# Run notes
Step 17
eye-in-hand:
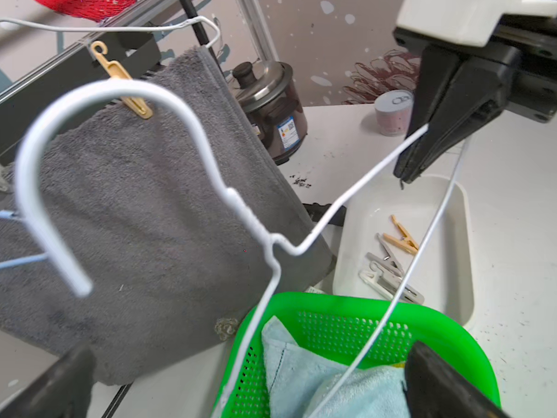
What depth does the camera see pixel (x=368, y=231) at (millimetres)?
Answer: 550 mm
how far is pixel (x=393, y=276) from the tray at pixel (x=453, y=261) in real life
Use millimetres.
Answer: 87 mm
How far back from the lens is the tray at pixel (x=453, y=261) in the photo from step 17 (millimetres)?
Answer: 480 mm
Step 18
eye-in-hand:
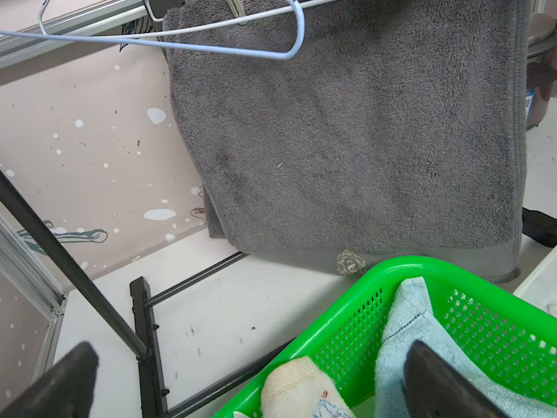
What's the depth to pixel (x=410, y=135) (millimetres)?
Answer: 341 mm
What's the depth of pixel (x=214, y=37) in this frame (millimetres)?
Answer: 335 mm
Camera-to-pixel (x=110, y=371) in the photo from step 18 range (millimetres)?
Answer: 468 mm
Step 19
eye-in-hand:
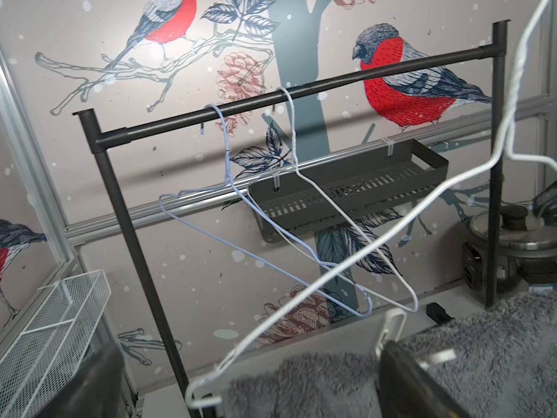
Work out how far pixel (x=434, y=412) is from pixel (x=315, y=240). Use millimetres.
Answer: 756 mm
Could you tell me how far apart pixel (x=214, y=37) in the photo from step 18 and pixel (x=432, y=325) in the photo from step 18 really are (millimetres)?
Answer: 375 mm
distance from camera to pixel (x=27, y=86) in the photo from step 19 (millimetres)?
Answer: 536 mm
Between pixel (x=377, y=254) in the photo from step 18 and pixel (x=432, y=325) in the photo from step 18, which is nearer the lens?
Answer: Pixel (x=432, y=325) in the photo from step 18
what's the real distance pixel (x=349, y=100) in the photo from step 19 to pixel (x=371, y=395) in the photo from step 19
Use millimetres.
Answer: 651 mm
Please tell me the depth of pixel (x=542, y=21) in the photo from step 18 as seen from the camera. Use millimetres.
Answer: 560 mm
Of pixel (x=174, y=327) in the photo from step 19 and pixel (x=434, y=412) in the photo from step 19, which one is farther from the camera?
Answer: Pixel (x=174, y=327) in the photo from step 19
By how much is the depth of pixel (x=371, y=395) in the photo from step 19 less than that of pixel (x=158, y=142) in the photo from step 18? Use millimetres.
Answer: 385 mm
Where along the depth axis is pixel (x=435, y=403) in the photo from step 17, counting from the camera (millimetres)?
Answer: 89 mm
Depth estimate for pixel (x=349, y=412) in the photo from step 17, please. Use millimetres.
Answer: 322 mm
